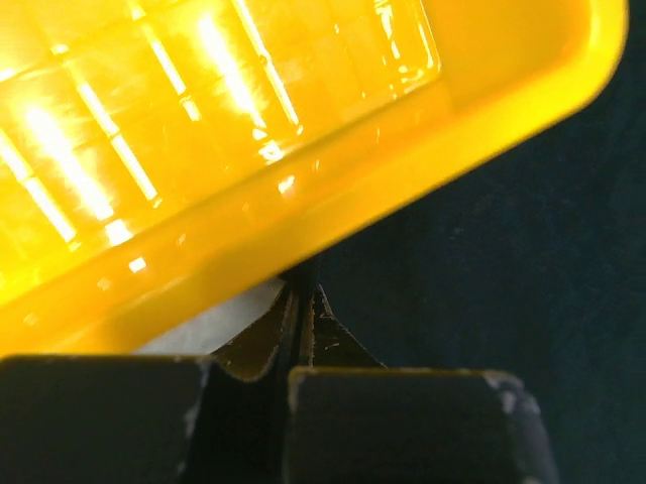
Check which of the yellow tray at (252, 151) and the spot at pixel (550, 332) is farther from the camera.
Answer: the spot at pixel (550, 332)
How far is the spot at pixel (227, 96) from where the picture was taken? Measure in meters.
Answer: 0.136 meters
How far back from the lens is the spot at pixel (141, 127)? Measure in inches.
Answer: 5.2 inches
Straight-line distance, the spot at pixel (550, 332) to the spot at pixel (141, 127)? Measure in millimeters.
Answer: 213 millimeters
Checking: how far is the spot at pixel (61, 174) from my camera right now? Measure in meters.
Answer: 0.129 meters
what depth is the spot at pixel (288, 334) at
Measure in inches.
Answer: 3.7 inches
